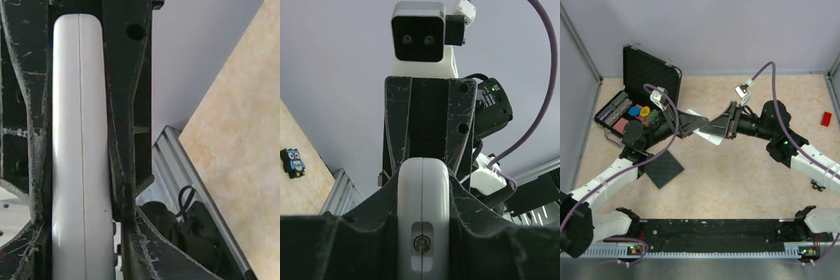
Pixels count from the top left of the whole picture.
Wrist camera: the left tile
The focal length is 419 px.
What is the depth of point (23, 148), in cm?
17.8
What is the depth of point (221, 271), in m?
0.54
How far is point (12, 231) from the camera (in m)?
0.49
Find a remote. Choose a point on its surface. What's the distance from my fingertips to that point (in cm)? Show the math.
Where the fingertips would meet: at (90, 209), depth ≈ 14.9 cm
Remote: at (83, 206), depth ≈ 11.4 cm
Ahead = object depth − fingertip depth = 11.4 − 14.9 = -3.5 cm
Right of the fingertips ≈ -0.1 cm
Down from the fingertips ≈ -0.5 cm
Total distance = √(ahead² + right² + down²) = √((-3.5)² + (-0.1)² + (-0.5)²) = 3.5 cm
